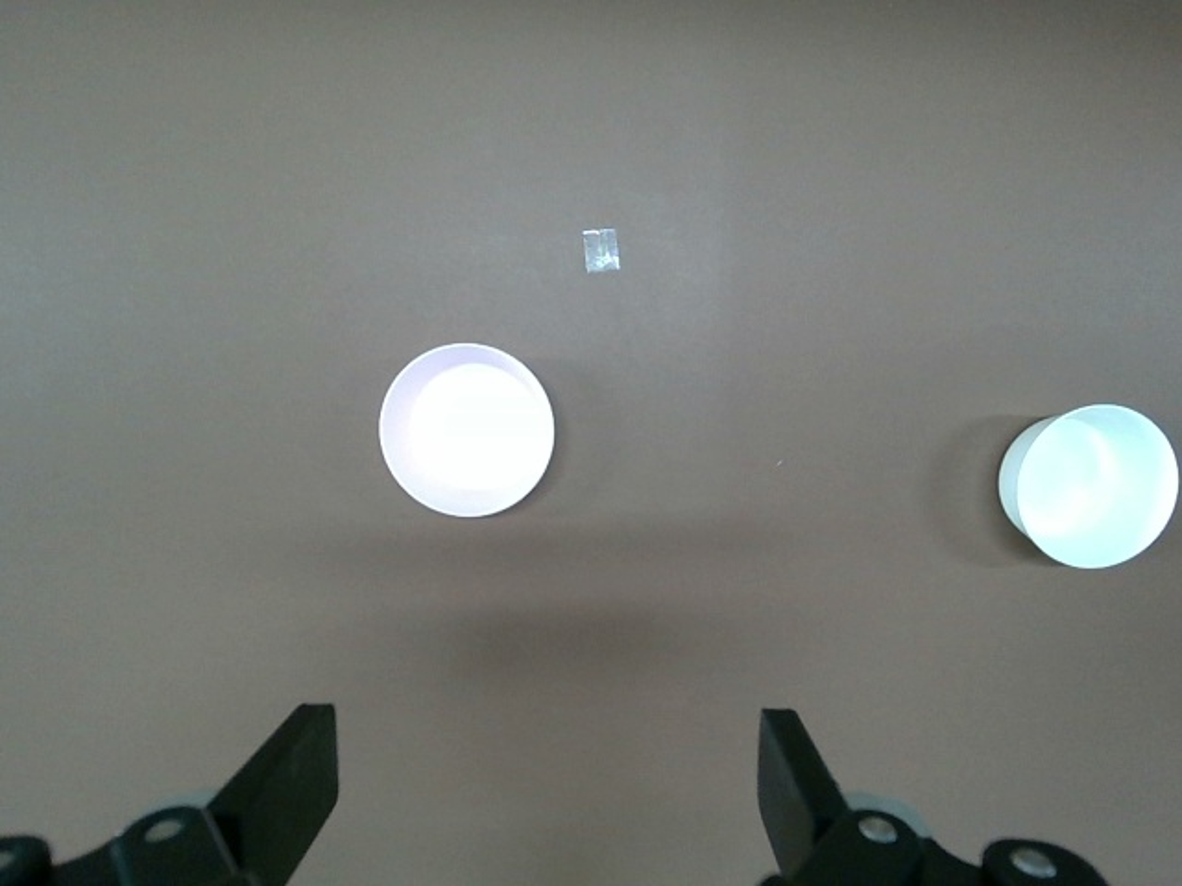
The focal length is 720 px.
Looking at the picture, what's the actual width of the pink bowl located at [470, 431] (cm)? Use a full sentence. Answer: The breadth of the pink bowl located at [470, 431] is about 12.4 cm.
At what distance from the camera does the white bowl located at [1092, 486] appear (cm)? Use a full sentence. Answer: The camera sees the white bowl located at [1092, 486] at a depth of 54.2 cm.
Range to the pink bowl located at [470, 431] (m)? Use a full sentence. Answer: Seen from the camera, the pink bowl located at [470, 431] lies at a depth of 0.532 m.
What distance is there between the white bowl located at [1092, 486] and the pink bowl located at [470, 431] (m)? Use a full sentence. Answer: The Euclidean distance from the white bowl located at [1092, 486] to the pink bowl located at [470, 431] measures 0.474 m.
